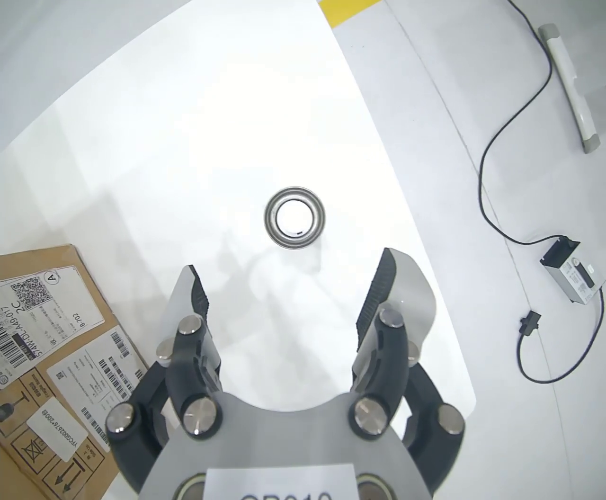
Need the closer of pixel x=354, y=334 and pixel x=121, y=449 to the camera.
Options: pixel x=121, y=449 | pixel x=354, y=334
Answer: pixel x=121, y=449
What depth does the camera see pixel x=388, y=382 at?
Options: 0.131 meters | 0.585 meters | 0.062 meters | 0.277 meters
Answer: 0.062 meters
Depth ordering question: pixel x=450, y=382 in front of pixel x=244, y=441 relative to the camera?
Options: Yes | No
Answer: No
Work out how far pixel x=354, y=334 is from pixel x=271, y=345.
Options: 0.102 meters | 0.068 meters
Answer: 0.102 meters
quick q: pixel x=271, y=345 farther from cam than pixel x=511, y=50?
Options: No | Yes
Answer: No
